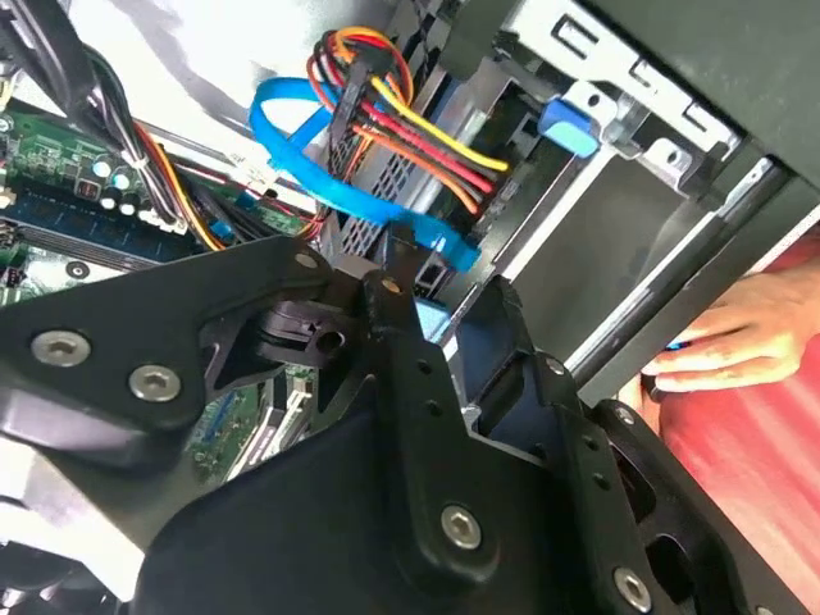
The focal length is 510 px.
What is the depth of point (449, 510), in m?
0.067
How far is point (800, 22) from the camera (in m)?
0.120
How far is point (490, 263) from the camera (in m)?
0.173
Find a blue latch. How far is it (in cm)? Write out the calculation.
Location: (561, 122)
Edge pixels: (543, 112), (598, 145)
Size in pixels = √((598 − 543)² + (145 − 112)²) = 64 px
Real size ≈ 1.8 cm
Depth = focal length × real size ÷ size in pixels = 510 × 1.8 ÷ 64 = 14.3 cm
